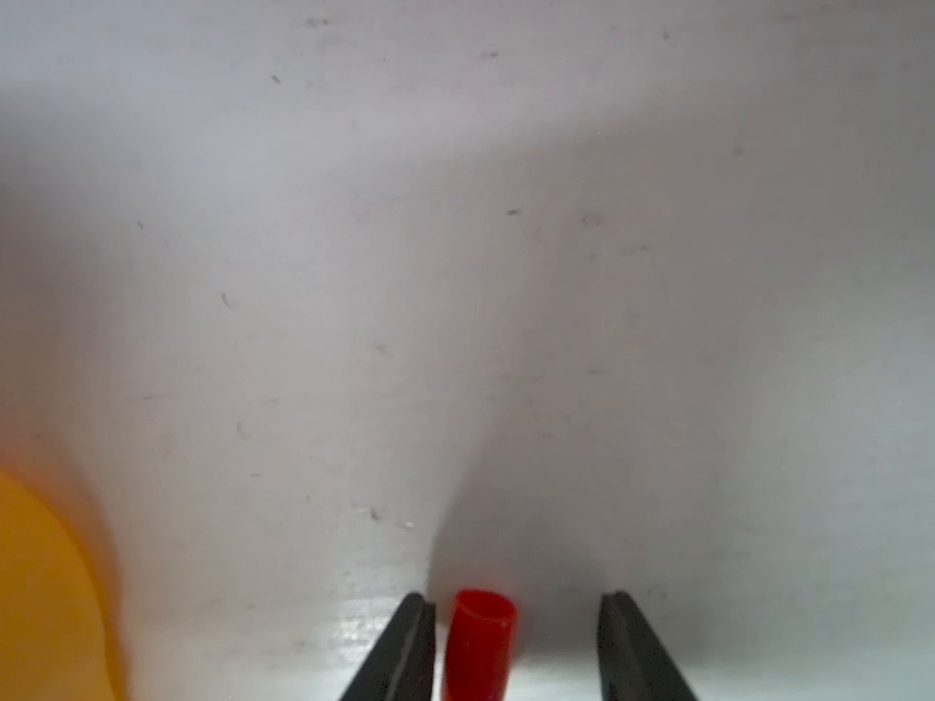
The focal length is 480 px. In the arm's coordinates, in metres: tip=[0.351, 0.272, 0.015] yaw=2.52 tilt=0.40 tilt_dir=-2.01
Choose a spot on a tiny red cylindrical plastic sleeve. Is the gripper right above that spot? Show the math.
Tiny red cylindrical plastic sleeve: at (478, 655)
Where the gripper would land: (512, 617)
Offset right in the picture ≈ -0.007 m
Offset up in the picture ≈ -0.006 m
Picture right, in the arm's axes = (cos(yaw), sin(yaw)) = (cos(2.52), sin(2.52)) = (-0.813, 0.582)
Picture up, in the arm's axes = (-sin(yaw), cos(yaw)) = (-0.582, -0.813)
Move = offset right × picture right + offset up × picture up = -0.007 × (-0.813, 0.582) + (-0.006) × (-0.582, -0.813) = (0.009, 0.001) m
Target = tip + move = (0.351, 0.272) + (0.009, 0.001) = (0.360, 0.273) m
Distance to move = √(0.009² + 0.001²) = 0.009 m
Lined up (within 0.02 m)? 0.009 < 0.02, so yes
